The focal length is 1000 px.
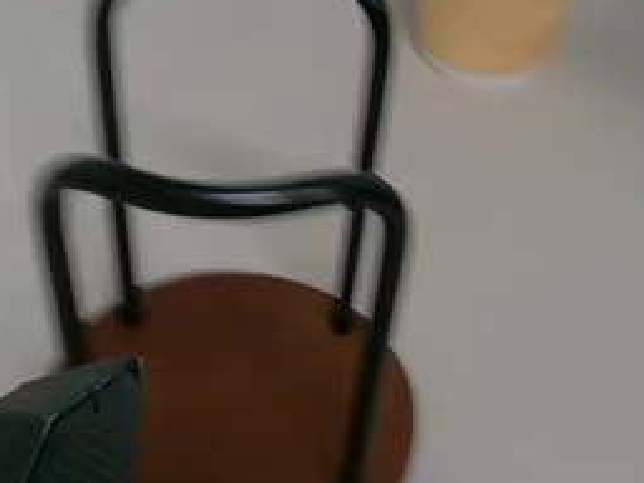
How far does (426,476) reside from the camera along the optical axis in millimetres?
265

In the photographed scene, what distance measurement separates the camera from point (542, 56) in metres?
0.412

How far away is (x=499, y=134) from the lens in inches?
15.34

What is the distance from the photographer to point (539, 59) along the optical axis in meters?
0.412

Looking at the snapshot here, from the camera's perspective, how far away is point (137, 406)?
0.328 feet

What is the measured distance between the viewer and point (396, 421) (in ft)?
0.890

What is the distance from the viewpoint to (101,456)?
87mm

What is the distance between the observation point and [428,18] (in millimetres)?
401
